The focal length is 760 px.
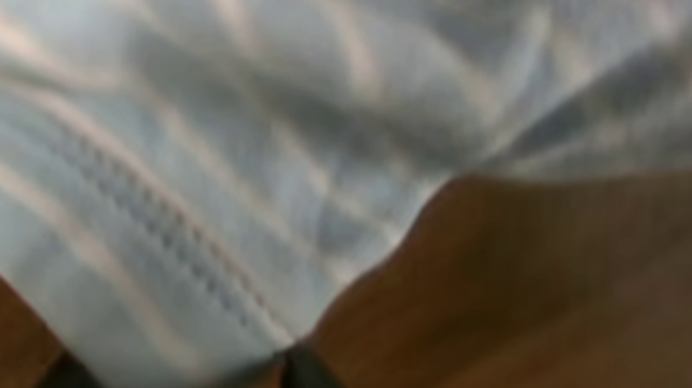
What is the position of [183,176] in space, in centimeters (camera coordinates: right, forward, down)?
(-2.1, 9.7, -0.2)

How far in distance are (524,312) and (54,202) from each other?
0.278 feet

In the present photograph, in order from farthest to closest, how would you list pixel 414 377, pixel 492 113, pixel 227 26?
1. pixel 414 377
2. pixel 492 113
3. pixel 227 26

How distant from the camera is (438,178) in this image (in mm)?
116

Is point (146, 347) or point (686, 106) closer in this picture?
point (146, 347)

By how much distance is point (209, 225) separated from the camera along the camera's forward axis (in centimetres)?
10.2

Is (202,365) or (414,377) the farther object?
(414,377)

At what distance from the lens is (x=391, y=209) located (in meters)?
0.116

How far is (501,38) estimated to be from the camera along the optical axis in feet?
0.352

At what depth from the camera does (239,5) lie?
0.089 meters

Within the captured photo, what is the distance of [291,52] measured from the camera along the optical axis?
95 mm

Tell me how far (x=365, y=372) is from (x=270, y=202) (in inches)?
1.60

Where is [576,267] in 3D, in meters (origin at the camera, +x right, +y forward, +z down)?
(0.038, 0.140, 0.012)

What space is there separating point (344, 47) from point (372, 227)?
0.097ft

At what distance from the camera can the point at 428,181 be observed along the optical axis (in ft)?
0.379

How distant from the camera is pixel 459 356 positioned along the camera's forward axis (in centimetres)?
13.9

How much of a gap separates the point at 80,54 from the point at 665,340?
5.03 inches

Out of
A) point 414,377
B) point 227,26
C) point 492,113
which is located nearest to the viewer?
point 227,26

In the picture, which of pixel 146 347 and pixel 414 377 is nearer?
pixel 146 347

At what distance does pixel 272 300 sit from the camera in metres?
0.113

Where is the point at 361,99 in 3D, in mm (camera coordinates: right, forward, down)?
(2, 103, -13)

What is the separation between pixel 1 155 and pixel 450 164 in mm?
63
